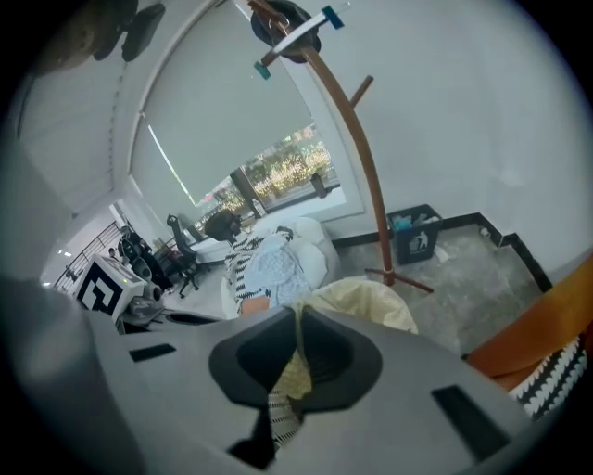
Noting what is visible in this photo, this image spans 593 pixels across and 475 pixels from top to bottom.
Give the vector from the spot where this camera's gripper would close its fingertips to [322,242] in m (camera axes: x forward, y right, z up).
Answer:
(0.624, 0.117, 0.027)

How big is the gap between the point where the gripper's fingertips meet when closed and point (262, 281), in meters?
0.618

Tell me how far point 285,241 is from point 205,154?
1197mm

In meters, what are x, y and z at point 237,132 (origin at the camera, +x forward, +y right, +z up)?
(0.881, -0.499, 0.817)

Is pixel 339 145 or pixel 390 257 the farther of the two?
pixel 339 145

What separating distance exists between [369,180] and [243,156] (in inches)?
41.56

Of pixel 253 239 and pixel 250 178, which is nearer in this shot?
pixel 253 239

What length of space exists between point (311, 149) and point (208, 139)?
926 mm

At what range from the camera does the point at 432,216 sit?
558 millimetres

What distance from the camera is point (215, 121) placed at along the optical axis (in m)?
0.840

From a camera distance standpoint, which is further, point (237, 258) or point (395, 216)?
point (237, 258)

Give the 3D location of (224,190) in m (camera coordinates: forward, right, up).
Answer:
(1.440, -0.883, 0.536)

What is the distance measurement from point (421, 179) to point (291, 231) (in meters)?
0.813

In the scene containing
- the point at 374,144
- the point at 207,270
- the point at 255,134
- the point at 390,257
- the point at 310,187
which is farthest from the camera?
the point at 207,270

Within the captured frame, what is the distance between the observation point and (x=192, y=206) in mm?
1547

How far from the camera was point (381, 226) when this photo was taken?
0.423 meters

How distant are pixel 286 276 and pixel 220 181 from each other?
46.03 inches

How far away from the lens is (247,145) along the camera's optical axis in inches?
36.77

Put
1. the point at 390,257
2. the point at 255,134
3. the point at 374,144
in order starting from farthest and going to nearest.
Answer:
the point at 255,134
the point at 374,144
the point at 390,257

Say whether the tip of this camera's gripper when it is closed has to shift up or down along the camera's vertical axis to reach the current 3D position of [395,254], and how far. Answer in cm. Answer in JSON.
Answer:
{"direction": "down", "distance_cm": 5.8}

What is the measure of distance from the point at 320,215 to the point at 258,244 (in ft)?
1.598

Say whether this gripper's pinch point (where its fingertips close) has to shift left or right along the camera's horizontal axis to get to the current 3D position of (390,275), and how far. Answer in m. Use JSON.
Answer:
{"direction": "right", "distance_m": 0.375}

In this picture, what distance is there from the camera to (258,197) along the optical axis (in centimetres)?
137.8

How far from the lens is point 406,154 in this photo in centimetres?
58.1

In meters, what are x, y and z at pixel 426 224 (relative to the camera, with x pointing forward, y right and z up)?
(0.550, 0.607, 0.062)

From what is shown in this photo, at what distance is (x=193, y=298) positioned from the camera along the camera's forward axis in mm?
1530

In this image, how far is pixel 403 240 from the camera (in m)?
0.630
